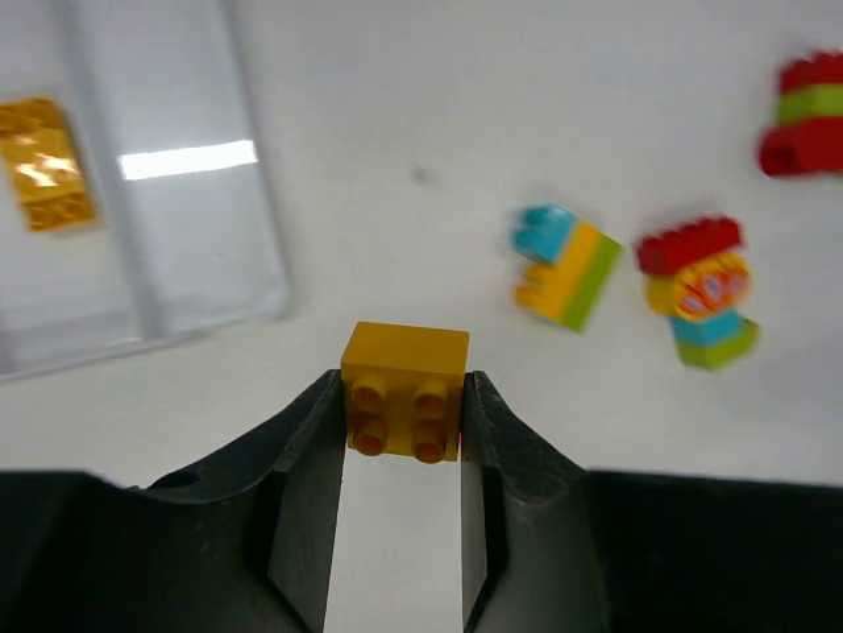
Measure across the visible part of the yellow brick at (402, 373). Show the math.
Physical size ≈ 3.5 cm
Edge pixels: (395, 452), (407, 326)
Apparent size = √((407 - 395)² + (452 - 326)²) = 127 px
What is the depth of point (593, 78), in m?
0.338
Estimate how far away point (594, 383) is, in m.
0.374
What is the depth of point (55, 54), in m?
0.266
